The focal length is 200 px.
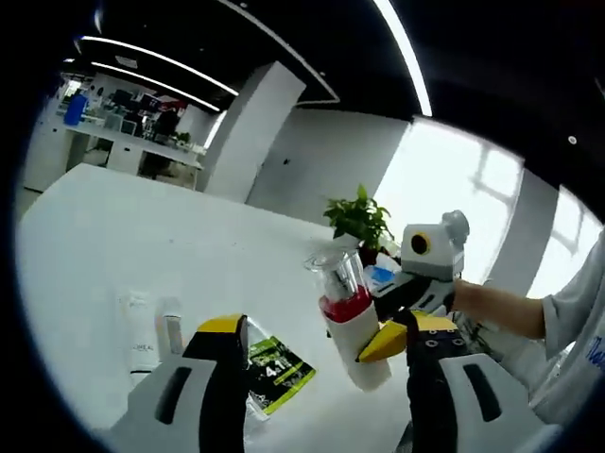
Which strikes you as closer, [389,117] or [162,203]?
[162,203]

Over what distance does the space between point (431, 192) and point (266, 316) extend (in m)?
2.380

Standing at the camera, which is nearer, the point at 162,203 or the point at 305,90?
the point at 162,203

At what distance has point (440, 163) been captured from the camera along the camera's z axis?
2.085 metres

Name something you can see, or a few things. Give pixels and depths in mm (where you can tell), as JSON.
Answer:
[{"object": "white table", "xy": [142, 226]}, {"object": "green-and-black sachet", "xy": [275, 369], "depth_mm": 227}, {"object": "potted plant", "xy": [360, 216], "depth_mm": 1011}, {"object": "white tube", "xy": [142, 338]}, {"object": "slimmer tube", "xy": [173, 330], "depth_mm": 170}]

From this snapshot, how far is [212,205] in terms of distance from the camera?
801mm

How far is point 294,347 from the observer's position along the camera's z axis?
295 mm

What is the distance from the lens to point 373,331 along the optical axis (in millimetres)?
135

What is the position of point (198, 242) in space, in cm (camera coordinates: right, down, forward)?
(-32.3, 2.6, 45.6)

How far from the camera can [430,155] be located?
84.88 inches

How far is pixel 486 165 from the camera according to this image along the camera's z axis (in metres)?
1.763

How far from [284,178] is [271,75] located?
1.655 metres

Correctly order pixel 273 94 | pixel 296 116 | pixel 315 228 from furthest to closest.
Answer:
pixel 296 116 → pixel 273 94 → pixel 315 228

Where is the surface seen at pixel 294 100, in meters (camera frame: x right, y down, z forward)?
(-0.397, -1.920, 2.437)

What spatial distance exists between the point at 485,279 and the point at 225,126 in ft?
12.584

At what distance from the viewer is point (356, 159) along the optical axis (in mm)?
2569

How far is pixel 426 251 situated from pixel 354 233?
30.62 inches

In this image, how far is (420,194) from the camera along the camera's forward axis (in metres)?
2.196
